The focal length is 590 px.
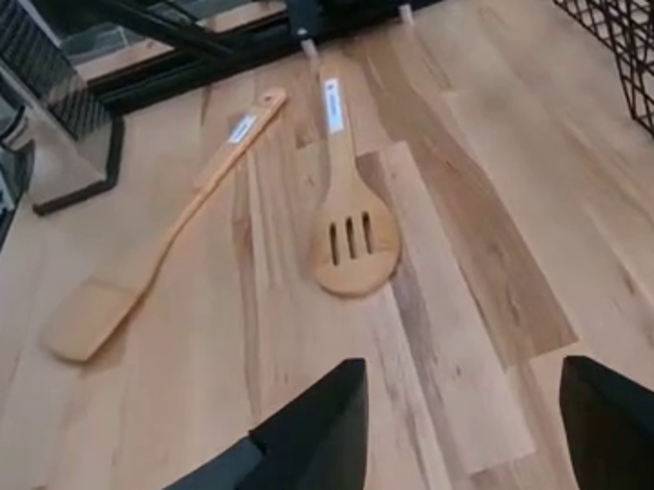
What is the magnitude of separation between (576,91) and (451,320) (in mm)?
231

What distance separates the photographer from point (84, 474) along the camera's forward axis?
0.348 m

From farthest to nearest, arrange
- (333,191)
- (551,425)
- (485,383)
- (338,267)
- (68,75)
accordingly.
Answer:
(68,75)
(333,191)
(338,267)
(485,383)
(551,425)

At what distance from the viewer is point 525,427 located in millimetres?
271

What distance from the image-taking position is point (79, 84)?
600 millimetres

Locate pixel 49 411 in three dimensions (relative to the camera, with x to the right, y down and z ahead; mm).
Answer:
(-170, 105, 393)

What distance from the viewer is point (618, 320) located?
0.292m

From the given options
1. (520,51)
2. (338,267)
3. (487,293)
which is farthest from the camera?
(520,51)

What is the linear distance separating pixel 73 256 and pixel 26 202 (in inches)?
5.10

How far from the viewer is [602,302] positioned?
0.997 ft

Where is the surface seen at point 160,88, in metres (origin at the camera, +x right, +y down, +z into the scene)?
(-0.168, -0.162, 0.657)

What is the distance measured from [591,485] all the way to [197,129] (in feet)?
1.813

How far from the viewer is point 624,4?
502mm

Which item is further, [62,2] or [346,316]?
[62,2]

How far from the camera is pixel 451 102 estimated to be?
1.594 feet

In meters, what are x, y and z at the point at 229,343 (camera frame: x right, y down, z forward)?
(-0.059, 0.062, 0.381)

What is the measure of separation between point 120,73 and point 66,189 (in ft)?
0.627

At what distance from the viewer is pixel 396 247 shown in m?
0.382

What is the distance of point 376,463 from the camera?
0.287m

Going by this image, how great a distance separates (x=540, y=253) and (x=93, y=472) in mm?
286

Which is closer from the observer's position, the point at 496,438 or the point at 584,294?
the point at 496,438

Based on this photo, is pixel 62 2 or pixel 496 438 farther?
pixel 62 2

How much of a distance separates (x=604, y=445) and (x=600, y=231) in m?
0.291
